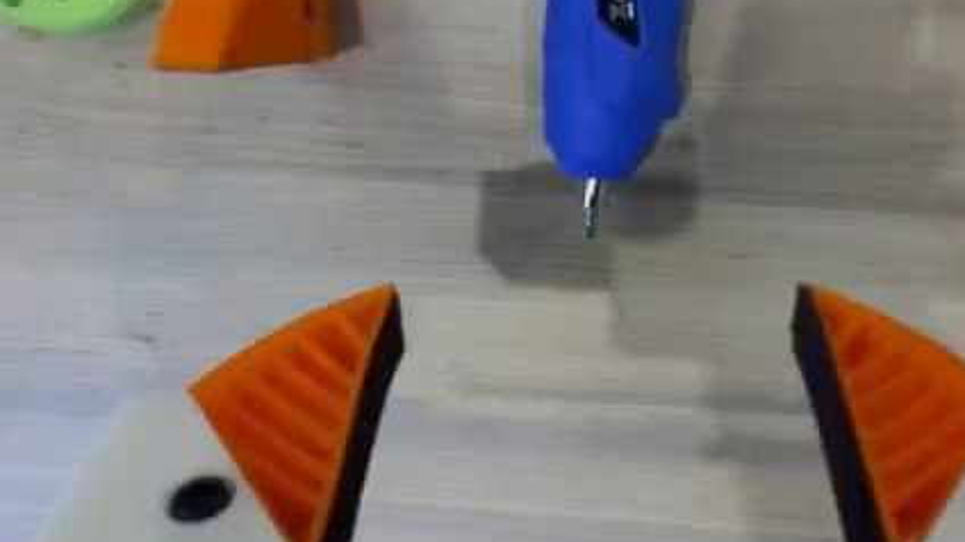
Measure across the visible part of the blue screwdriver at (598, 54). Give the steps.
Physical span ≈ 4.5 cm
Edge pixels: (545, 51), (682, 60)
Apparent span = √((682 - 545)² + (60 - 51)²) = 137 px
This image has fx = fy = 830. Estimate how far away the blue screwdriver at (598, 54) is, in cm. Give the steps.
Distance from the camera = focal length · physical span / apparent span = 830 · 4.5 / 137 = 27.3 cm
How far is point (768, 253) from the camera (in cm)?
32.9
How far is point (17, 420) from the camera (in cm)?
37.1
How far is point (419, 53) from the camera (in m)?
0.31
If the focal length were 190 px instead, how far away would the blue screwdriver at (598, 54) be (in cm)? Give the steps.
Distance from the camera = focal length · physical span / apparent span = 190 · 4.5 / 137 = 6.2 cm
